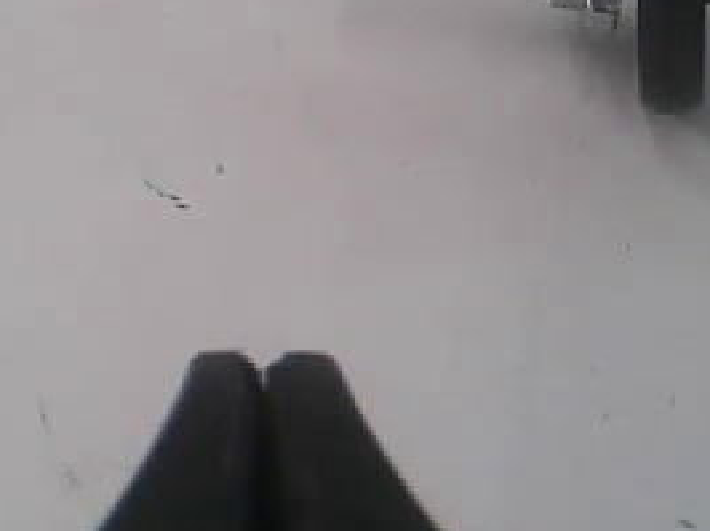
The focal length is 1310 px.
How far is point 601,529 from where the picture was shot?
0.27 m

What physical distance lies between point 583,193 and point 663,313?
4.0 cm

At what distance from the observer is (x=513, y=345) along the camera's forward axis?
0.990 feet

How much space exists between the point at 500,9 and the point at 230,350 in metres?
0.15

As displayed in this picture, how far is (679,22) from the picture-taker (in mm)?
317

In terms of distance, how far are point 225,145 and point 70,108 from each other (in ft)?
0.14

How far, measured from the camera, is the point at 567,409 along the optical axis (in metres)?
0.29

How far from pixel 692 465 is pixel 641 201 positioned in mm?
76

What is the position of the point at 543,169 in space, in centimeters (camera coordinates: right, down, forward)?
(4.8, -2.5, 34.1)

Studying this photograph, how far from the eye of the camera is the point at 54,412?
0.28m

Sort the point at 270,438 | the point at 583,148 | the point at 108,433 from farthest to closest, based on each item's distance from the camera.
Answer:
the point at 583,148 > the point at 108,433 > the point at 270,438

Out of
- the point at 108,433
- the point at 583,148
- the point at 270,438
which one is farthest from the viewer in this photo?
the point at 583,148

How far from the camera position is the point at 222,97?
35.1 cm

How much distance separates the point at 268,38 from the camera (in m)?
0.37

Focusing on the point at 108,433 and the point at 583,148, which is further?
the point at 583,148

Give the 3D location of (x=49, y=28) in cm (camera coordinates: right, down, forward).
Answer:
(-8.8, -6.8, 36.7)

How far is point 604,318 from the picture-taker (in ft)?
1.01

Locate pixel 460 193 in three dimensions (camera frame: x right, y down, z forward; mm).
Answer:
(26, -18, 333)

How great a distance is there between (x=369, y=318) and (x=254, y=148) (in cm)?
6.2

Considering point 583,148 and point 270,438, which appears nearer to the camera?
point 270,438

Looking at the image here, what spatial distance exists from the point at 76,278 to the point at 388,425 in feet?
0.27

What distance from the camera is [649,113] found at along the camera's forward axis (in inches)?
14.11
